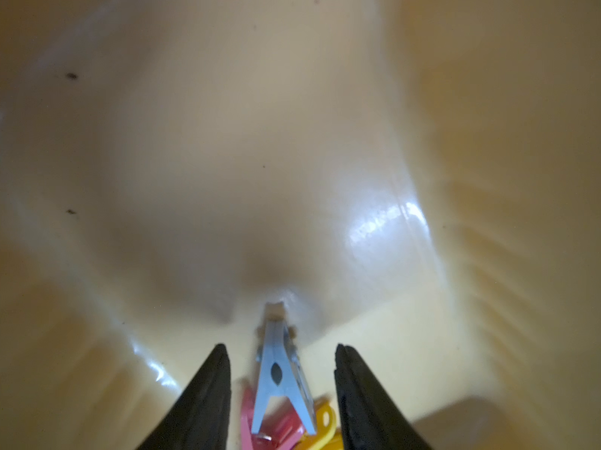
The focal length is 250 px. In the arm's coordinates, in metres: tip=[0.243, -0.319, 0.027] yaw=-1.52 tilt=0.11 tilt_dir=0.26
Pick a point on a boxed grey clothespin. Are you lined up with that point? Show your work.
Boxed grey clothespin: pixel (277, 376)
Spot straight below the gripper: (287, 346)
Error right in the image ≈ -0.004 m
Error up in the image ≈ -0.013 m
Image right, in the arm's axes = (cos(yaw), sin(yaw)) = (cos(-1.52), sin(-1.52)) = (0.051, -0.999)
Image up, in the arm's axes = (-sin(yaw), cos(yaw)) = (0.999, 0.051)
Move = error right × image right + error up × image up = -0.004 × (0.051, -0.999) + (-0.013) × (0.999, 0.051) = (-0.013, 0.003) m
Target = tip + move = (0.243, -0.319) + (-0.013, 0.003) = (0.230, -0.316) m
Distance to move = √((-0.013)² + 0.003²) = 0.013 m
Lined up (within 0.02 m)? 0.013 < 0.02, so yes
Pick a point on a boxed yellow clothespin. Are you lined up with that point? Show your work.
Boxed yellow clothespin: pixel (323, 423)
Spot straight below the gripper: (287, 346)
Error right in the image ≈ 0.017 m
Error up in the image ≈ -0.046 m
Image right, in the arm's axes = (cos(yaw), sin(yaw)) = (cos(-1.52), sin(-1.52)) = (0.051, -0.999)
Image up, in the arm's axes = (-sin(yaw), cos(yaw)) = (0.999, 0.051)
Move = error right × image right + error up × image up = 0.017 × (0.051, -0.999) + (-0.046) × (0.999, 0.051) = (-0.045, -0.019) m
Target = tip + move = (0.243, -0.319) + (-0.045, -0.019) = (0.198, -0.338) m
Distance to move = √((-0.045)² + (-0.019)²) = 0.049 m
Lined up (within 0.02 m)? 0.049 ≥ 0.02, so no
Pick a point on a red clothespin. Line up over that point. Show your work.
Red clothespin: pixel (272, 430)
Spot straight below the gripper: (287, 346)
Error right in the image ≈ -0.008 m
Error up in the image ≈ -0.053 m
Image right, in the arm's axes = (cos(yaw), sin(yaw)) = (cos(-1.52), sin(-1.52)) = (0.051, -0.999)
Image up, in the arm's axes = (-sin(yaw), cos(yaw)) = (0.999, 0.051)
Move = error right × image right + error up × image up = -0.008 × (0.051, -0.999) + (-0.053) × (0.999, 0.051) = (-0.053, 0.005) m
Target = tip + move = (0.243, -0.319) + (-0.053, 0.005) = (0.190, -0.314) m
Distance to move = √((-0.053)² + 0.005²) = 0.053 m
Lined up to begin with (within 0.02 m)? 0.053 ≥ 0.02, so no
